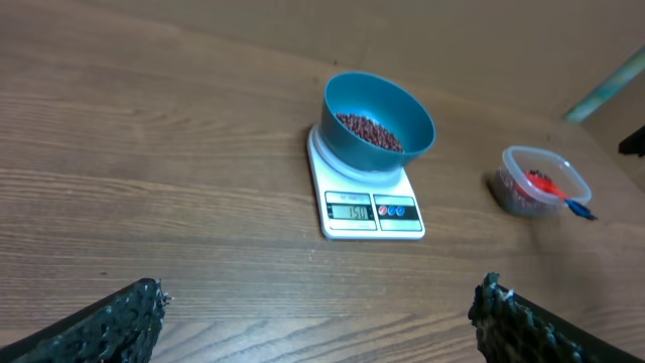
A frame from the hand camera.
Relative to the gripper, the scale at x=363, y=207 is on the right.
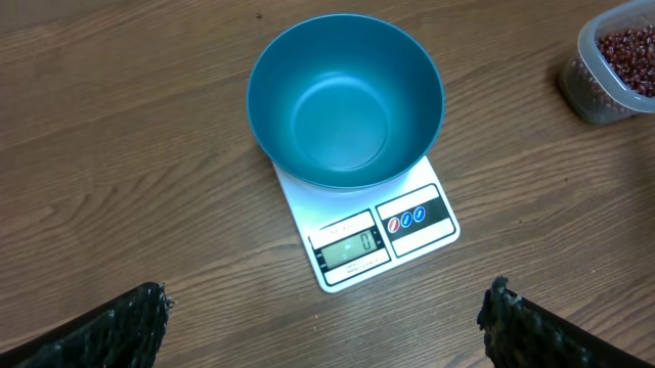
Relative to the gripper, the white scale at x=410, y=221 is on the right.
